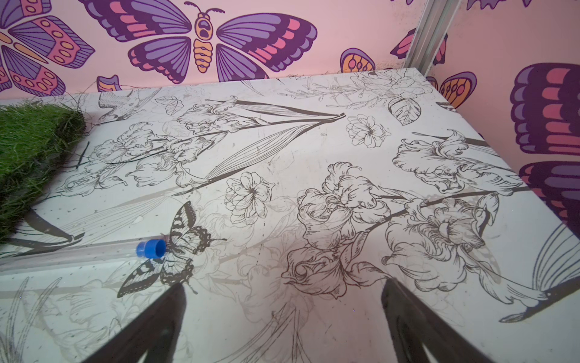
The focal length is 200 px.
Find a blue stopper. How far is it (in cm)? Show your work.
Position in the image: (152, 248)
Edge pixels: (136, 248), (165, 248)
Apparent size = 165 - 136 = 29 px
Physical size ≈ 2.5 cm
Depth = focal length · physical size / apparent size = 200 · 2.5 / 29 = 17.2 cm
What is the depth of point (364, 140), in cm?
27.0
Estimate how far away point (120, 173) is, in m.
0.252
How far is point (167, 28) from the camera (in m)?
0.352
